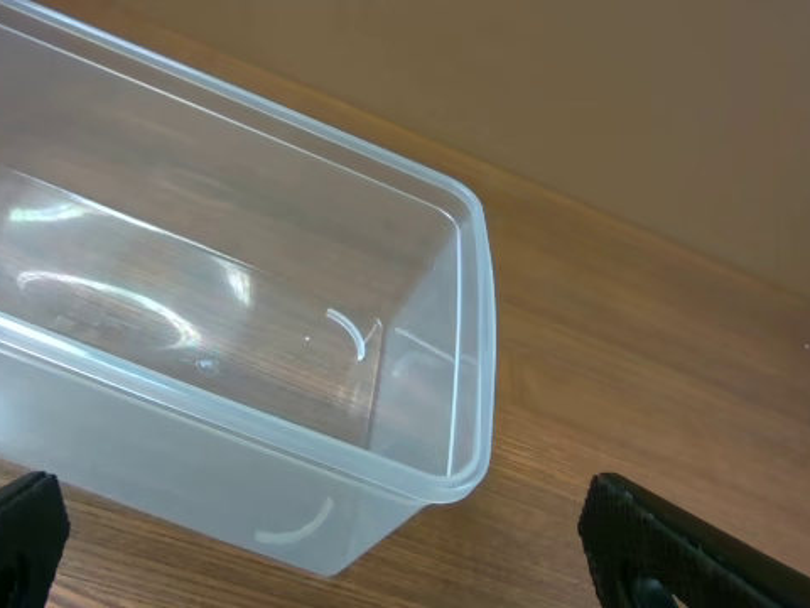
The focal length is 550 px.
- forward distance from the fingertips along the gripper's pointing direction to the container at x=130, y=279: 20 centimeters
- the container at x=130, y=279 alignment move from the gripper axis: 11 centimeters to the left, 5 centimeters down
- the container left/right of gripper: left
